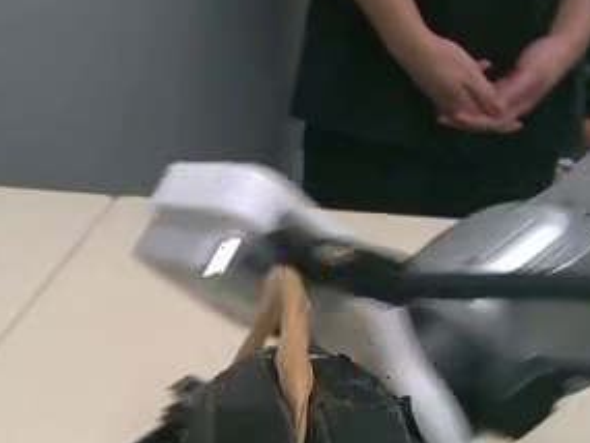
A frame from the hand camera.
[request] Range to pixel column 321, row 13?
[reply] approx. 95.9 cm
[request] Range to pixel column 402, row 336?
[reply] approx. 19.3 cm
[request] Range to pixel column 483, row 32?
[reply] approx. 93.7 cm
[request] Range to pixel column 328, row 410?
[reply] approx. 7.4 cm
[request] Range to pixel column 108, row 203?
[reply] approx. 69.1 cm
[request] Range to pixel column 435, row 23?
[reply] approx. 93.5 cm
